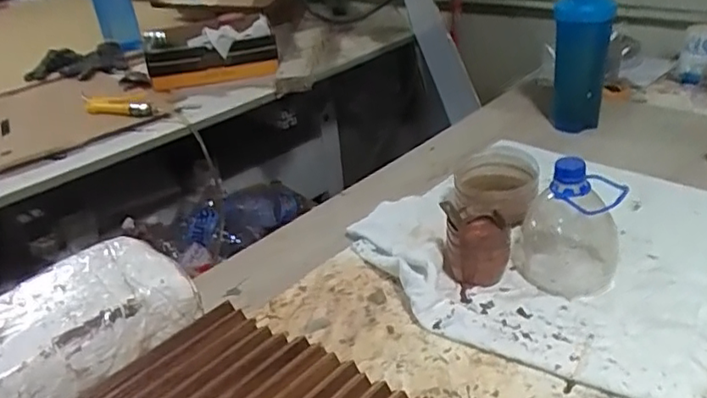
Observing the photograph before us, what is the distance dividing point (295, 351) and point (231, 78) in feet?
3.956

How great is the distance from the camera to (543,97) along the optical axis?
123.7 cm

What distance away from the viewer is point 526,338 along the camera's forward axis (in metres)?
0.591

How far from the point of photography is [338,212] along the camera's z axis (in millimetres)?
908

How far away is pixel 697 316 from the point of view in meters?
0.599

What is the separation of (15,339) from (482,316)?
0.434 m

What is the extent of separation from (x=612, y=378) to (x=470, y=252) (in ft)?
0.587

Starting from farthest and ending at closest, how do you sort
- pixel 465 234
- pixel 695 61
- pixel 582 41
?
pixel 695 61
pixel 582 41
pixel 465 234

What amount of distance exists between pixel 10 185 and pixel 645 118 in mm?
1159

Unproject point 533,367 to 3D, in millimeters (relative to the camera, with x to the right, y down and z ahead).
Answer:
(167, 156, 564)

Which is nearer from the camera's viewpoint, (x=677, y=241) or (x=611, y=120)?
(x=677, y=241)

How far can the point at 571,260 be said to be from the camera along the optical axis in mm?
661

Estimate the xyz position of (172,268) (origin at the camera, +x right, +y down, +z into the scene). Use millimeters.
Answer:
(-178, 69, 598)

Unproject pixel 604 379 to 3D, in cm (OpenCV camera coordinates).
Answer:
(22.3, 16.1, 54.0)

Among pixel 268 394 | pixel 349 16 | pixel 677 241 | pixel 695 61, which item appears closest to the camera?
pixel 268 394

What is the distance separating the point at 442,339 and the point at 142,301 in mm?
293

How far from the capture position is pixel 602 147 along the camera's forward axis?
3.395 feet

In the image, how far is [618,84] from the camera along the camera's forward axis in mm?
1181

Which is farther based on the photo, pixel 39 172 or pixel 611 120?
pixel 39 172

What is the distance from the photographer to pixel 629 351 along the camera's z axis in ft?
1.862

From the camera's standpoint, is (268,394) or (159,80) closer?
(268,394)

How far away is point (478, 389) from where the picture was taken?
55.2 cm

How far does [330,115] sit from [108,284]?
1.630m
